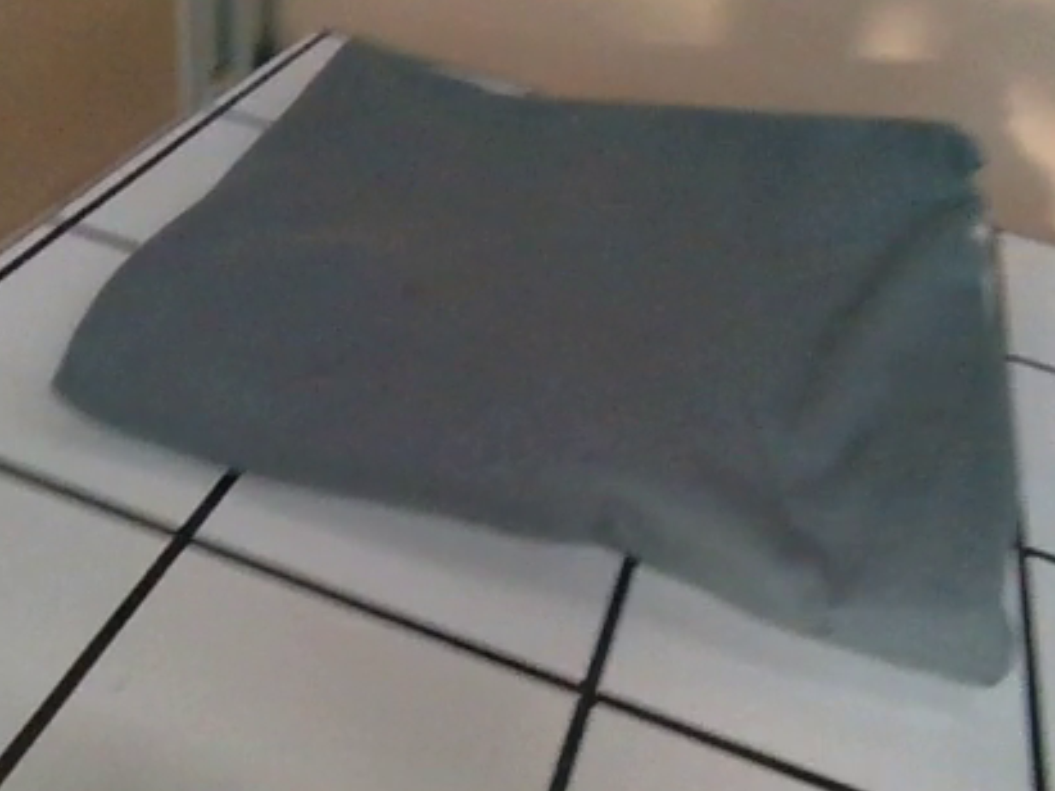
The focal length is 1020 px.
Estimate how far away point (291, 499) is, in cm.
25.1
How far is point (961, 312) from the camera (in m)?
0.284
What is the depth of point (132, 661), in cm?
21.2
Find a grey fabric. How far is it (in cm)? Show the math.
Pixel: (681, 337)
Edge pixels: (220, 188), (1008, 420)
Span in pixels = √((1008 - 220)² + (420 - 188)²) = 821 px
Actual span ≈ 22.7 cm
Depth = focal length × actual span / span in pixels = 1020 × 22.7 / 821 = 28.2 cm
